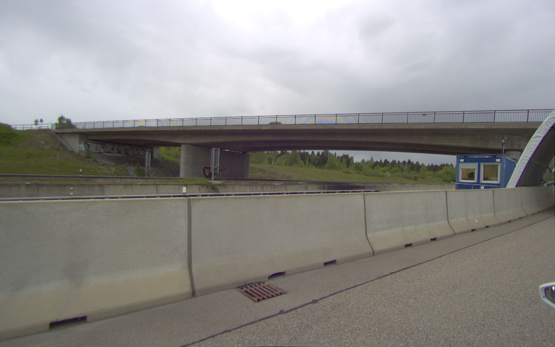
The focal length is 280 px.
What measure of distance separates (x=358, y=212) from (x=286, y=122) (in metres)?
30.4

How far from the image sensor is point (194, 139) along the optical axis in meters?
43.1

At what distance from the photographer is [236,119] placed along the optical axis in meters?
38.0

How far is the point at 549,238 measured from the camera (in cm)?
727

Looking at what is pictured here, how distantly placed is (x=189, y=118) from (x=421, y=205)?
38770 mm

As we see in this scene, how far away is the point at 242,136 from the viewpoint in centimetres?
3979

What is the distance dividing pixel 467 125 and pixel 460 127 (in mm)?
635

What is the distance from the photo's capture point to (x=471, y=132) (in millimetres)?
29248

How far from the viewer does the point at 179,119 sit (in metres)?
41.6

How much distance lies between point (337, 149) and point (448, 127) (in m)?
18.5

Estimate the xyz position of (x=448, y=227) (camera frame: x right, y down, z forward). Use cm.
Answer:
(447, 131, 753)

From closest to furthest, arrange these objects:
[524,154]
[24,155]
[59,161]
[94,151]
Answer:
[524,154], [59,161], [24,155], [94,151]

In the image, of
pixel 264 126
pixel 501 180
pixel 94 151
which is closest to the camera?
pixel 501 180

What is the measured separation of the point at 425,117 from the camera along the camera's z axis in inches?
1151

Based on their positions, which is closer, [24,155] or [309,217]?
[309,217]

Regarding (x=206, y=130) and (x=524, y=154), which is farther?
(x=206, y=130)

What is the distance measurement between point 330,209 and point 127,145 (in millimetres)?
62210

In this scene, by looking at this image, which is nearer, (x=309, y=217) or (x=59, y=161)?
(x=309, y=217)

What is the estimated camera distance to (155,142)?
53.1 m

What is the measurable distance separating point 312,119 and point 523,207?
23.9 meters

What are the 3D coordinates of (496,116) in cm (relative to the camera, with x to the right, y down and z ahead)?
(2055, -533, 2698)

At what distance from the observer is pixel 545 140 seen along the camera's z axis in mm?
15361

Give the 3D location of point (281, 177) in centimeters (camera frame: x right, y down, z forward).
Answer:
(35, 38, 6259)
